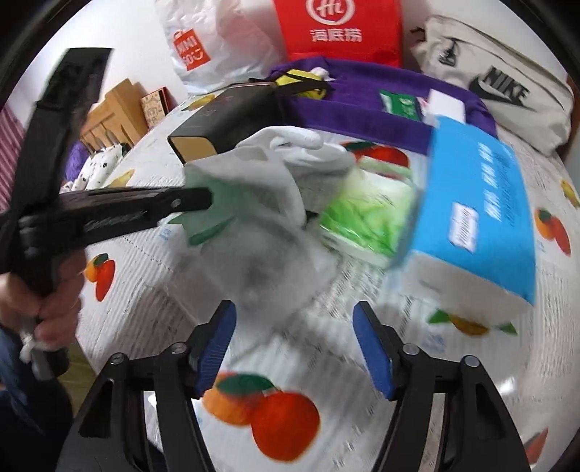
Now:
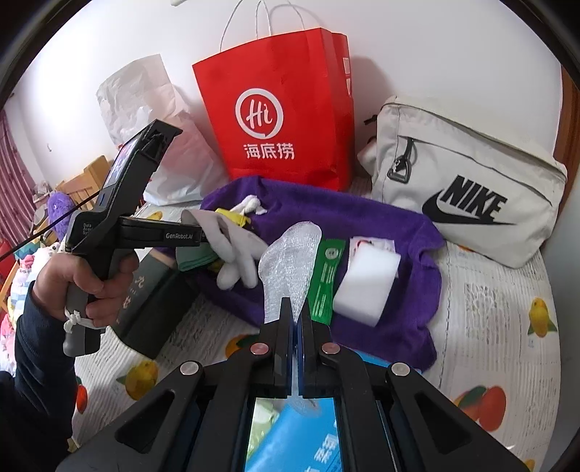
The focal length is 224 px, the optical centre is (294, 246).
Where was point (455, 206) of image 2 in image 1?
[492, 87]
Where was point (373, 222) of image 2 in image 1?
hidden
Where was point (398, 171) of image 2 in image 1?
[447, 58]
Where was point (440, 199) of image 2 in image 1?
[481, 80]
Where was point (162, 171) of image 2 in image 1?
[226, 48]
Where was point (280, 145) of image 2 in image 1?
[348, 30]
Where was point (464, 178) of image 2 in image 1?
[496, 69]
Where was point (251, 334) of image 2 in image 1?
[357, 142]
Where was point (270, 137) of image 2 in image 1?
[340, 24]
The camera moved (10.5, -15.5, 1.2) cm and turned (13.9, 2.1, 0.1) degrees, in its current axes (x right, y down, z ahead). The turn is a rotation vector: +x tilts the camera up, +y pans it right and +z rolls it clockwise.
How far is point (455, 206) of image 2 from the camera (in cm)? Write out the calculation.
Same point in image 1: (492, 87)
Lens distortion: too large to triangulate
Depth by eye ≈ 23.0 cm
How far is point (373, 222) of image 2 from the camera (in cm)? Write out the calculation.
Same point in image 1: hidden, so can't triangulate
Depth by eye ≈ 30.3 cm
